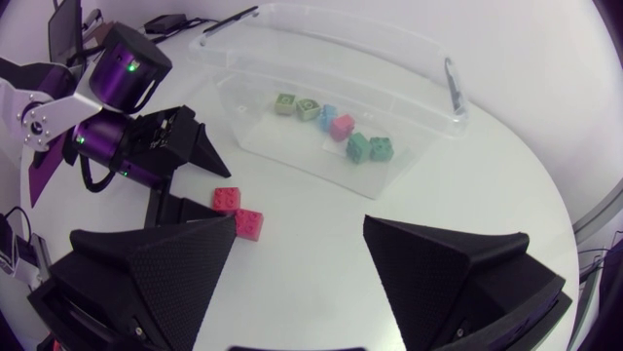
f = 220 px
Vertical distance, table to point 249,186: 0.000 metres
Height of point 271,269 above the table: 0.000 metres
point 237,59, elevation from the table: 0.173 metres
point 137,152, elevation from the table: 0.126 metres
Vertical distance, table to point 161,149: 0.129 metres
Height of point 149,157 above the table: 0.121 metres
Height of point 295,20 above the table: 0.155 metres
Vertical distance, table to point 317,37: 0.133 metres
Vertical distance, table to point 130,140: 0.129 metres
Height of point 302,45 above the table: 0.116 metres
